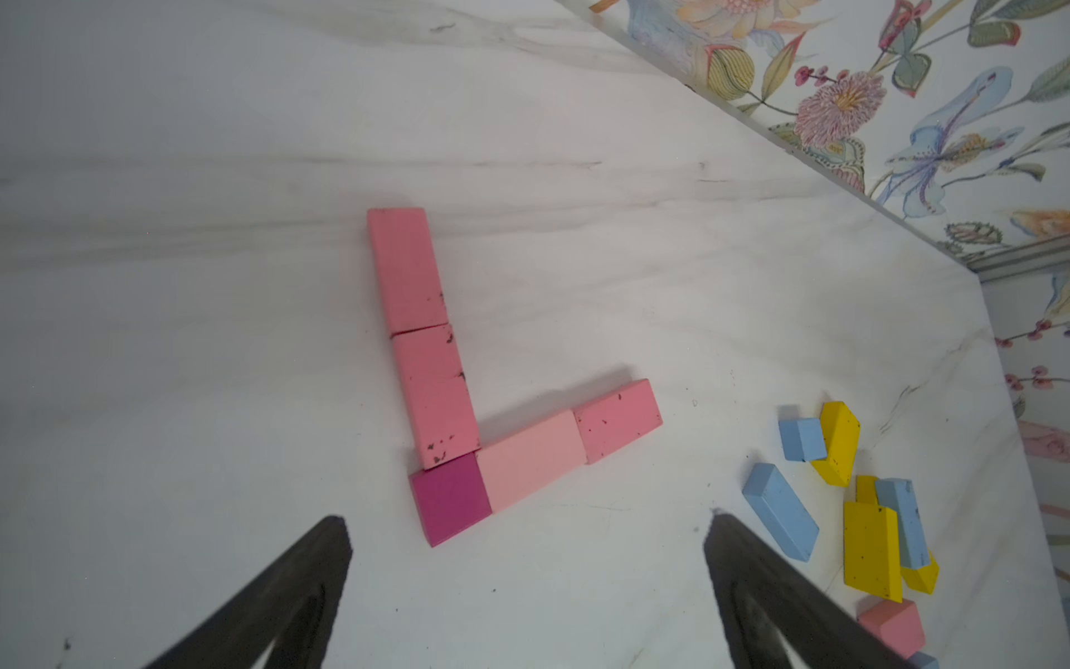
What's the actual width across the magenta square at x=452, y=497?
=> Around 32 mm across.
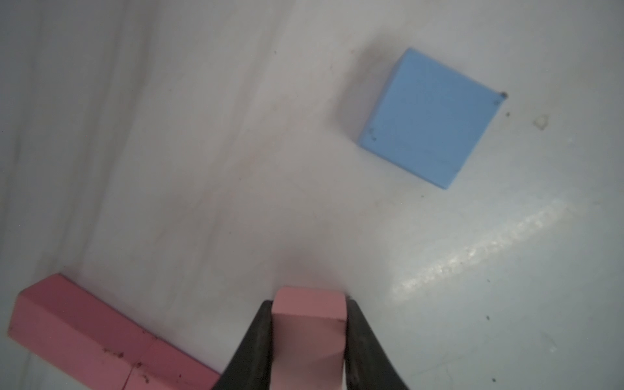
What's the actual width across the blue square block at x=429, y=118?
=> Around 31 mm across.
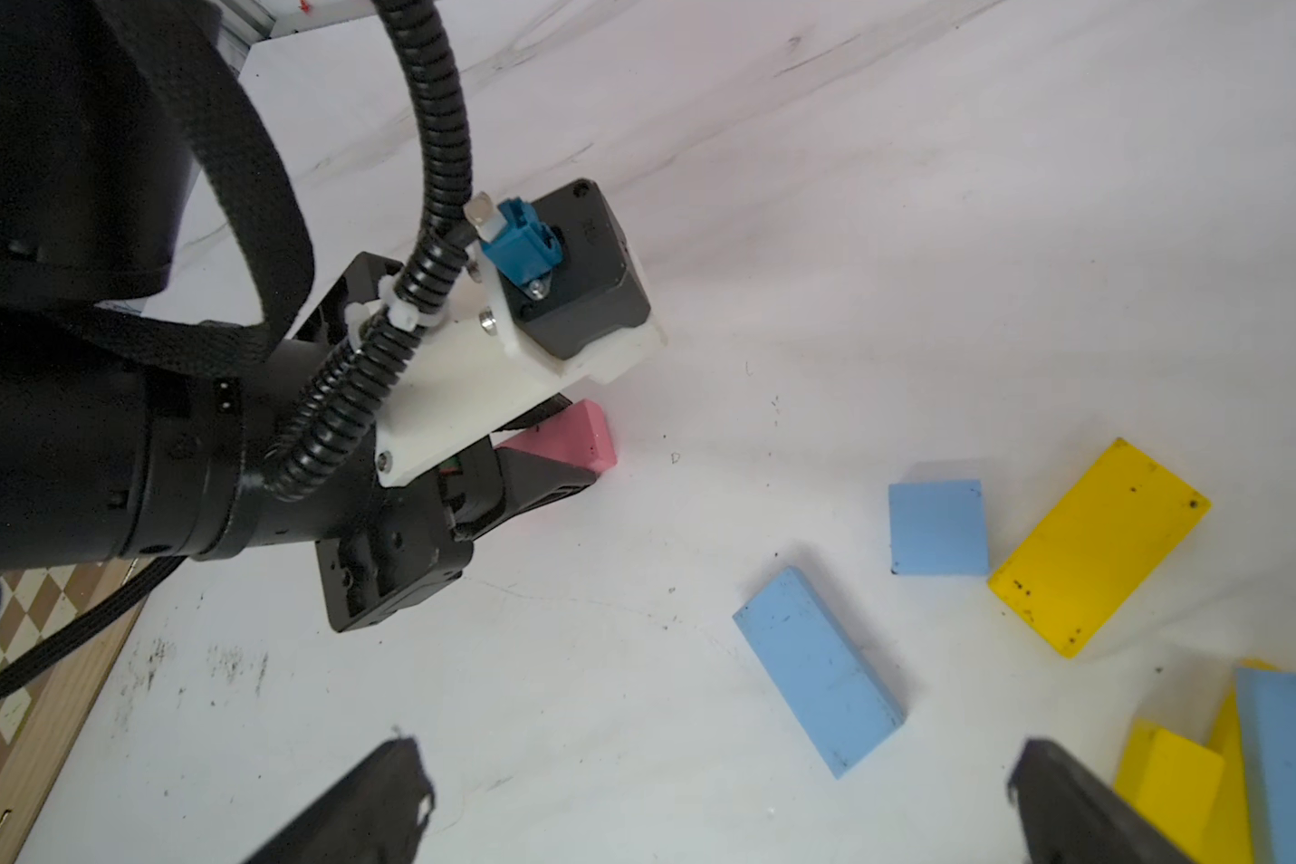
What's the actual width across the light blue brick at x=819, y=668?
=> Around 31 mm across.
